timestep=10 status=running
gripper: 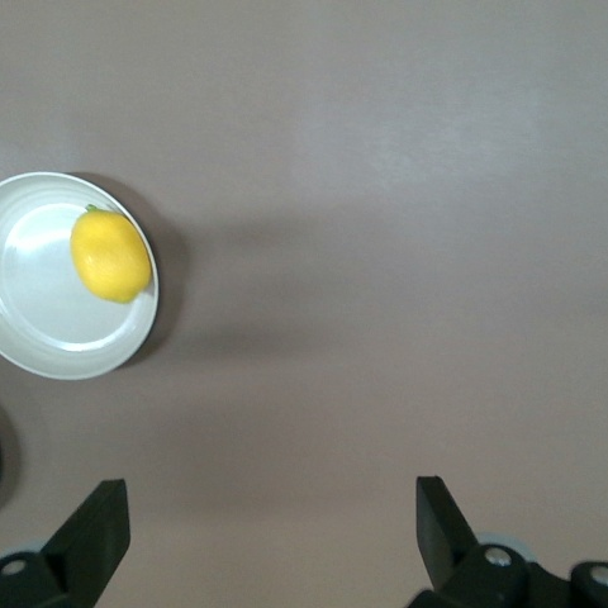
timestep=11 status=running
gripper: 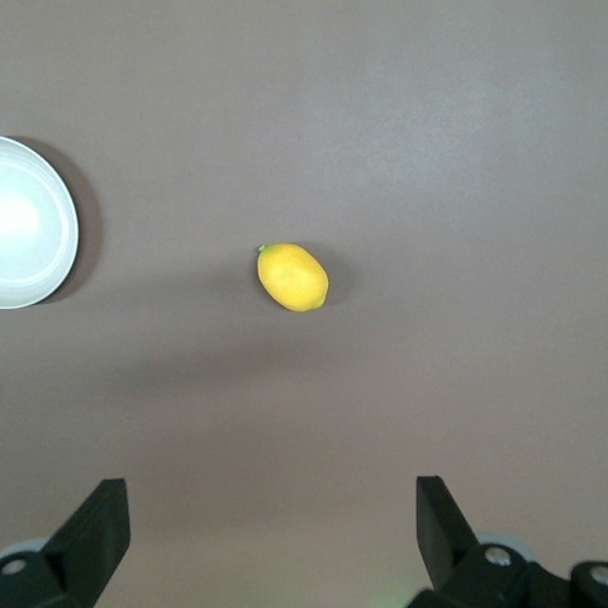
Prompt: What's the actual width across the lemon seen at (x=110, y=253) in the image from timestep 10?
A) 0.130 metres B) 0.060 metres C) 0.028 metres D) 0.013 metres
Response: B

